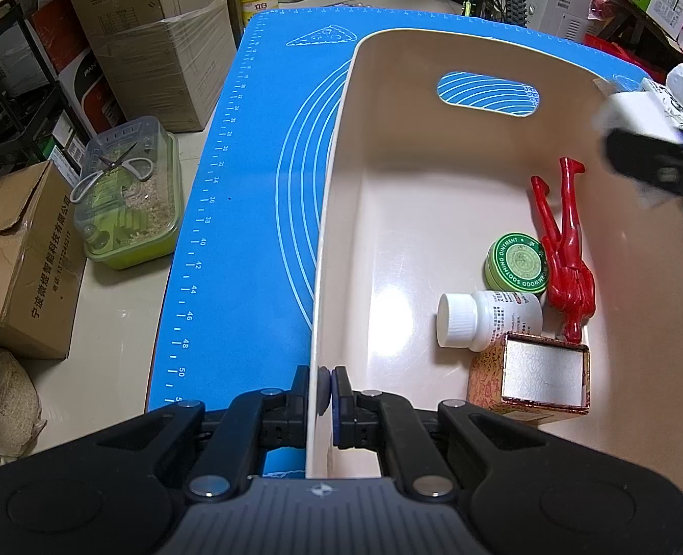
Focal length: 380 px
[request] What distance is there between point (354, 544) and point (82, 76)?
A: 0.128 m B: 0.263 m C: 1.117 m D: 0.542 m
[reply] C
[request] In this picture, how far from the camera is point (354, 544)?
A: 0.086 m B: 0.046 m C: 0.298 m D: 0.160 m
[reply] B
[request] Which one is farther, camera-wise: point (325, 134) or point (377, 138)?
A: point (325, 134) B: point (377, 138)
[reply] A
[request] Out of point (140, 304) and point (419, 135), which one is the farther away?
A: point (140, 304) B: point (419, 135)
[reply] A
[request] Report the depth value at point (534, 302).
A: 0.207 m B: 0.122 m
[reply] A
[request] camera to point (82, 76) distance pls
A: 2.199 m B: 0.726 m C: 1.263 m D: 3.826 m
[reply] B
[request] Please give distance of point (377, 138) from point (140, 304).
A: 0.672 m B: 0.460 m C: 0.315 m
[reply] A
